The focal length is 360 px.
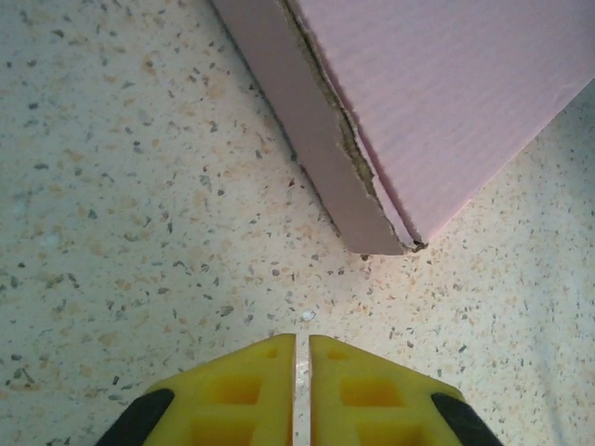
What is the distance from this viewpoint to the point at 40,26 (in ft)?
0.312

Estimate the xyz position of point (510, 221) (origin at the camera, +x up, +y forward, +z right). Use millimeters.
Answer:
(0, 190, 113)

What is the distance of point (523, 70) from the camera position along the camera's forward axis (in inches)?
5.67

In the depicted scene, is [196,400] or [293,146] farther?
[293,146]

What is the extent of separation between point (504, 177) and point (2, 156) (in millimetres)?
209

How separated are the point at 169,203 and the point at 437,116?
8.9 centimetres

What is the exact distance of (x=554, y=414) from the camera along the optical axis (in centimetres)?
19.9

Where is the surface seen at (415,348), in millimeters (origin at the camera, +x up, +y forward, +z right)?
(-53, 152, 50)

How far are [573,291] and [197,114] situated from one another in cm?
23.6

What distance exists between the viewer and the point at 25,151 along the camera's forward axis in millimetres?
92

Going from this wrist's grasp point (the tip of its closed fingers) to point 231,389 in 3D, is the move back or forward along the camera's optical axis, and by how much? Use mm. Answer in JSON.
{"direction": "back", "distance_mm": 21}

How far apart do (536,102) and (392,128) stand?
0.082m

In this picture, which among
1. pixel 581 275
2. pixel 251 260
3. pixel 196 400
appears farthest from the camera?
pixel 581 275

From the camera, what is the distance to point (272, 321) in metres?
0.122

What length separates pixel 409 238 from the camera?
0.111 meters

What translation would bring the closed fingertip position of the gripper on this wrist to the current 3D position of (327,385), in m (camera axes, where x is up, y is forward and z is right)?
(0.004, -0.027, 0.004)

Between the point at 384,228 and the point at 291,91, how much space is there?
0.051m

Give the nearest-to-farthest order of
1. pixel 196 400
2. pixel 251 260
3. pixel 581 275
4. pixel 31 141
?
pixel 196 400 < pixel 31 141 < pixel 251 260 < pixel 581 275

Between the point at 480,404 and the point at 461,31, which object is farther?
the point at 480,404

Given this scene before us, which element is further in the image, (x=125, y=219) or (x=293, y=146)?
(x=293, y=146)

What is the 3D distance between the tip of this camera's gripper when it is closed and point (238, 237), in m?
0.044

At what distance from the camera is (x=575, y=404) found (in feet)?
0.687

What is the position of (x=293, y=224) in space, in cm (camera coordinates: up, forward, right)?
(-0.1, 12.8, -0.1)

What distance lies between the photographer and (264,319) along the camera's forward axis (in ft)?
0.396

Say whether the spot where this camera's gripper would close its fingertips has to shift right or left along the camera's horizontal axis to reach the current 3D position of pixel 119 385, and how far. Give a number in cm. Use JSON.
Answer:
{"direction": "left", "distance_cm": 5.0}

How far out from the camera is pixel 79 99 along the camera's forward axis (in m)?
0.098
